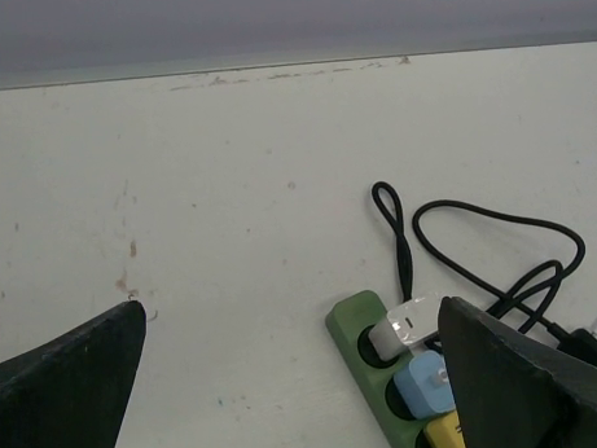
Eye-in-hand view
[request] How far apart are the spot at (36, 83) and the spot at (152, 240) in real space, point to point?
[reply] About 226 millimeters apart.
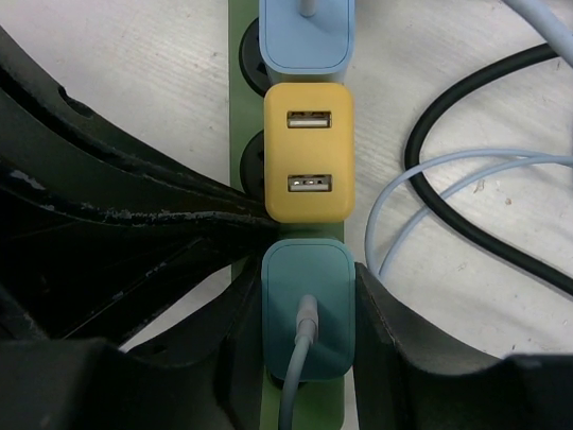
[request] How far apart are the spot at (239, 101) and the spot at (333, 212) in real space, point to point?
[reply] About 71 millimeters apart.
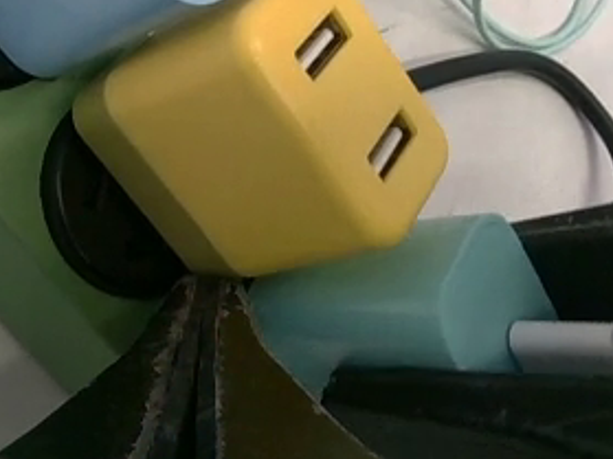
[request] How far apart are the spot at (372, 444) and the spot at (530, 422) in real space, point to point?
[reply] About 27 millimeters apart.
